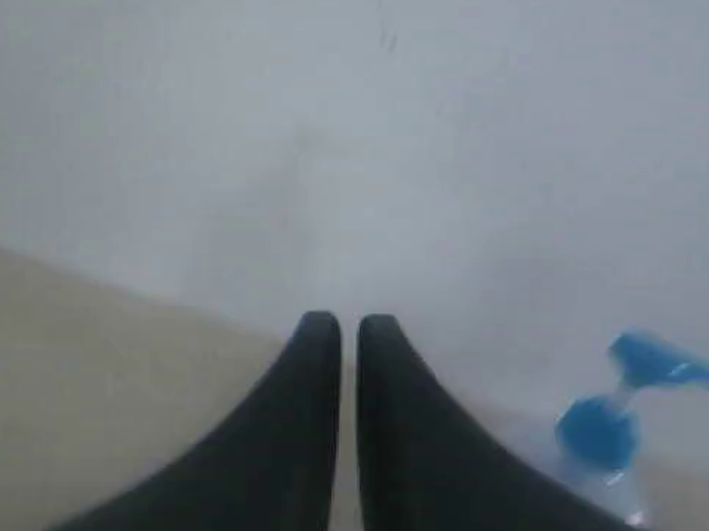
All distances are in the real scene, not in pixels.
| Distance (the spot at pixel (141, 264), the spot at pixel (222, 454)) | 558 millimeters |
| the spot at pixel (222, 454) or the spot at pixel (141, 264) in front | The spot at pixel (222, 454) |
| dist the spot at pixel (289, 295) to the spot at pixel (157, 173) | 149 millimeters |
| depth at the spot at pixel (388, 181) | 570 millimeters |
